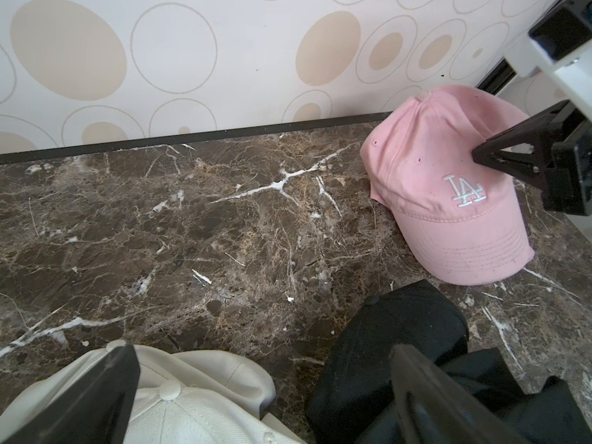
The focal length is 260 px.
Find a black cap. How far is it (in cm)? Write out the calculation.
Pixel: (412, 316)
Edge pixels: (306, 411), (448, 300)
Apparent span = sqrt((448 - 306)**2 + (411 - 300)**2) = 180 px
Actual span ~ 16.9 cm
Depth = focal length * actual span / apparent span = 260 * 16.9 / 180 = 24.4 cm
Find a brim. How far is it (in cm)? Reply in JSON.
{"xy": [474, 251], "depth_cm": 30.9}
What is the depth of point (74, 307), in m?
0.258
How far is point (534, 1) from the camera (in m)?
0.447
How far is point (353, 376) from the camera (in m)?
0.213
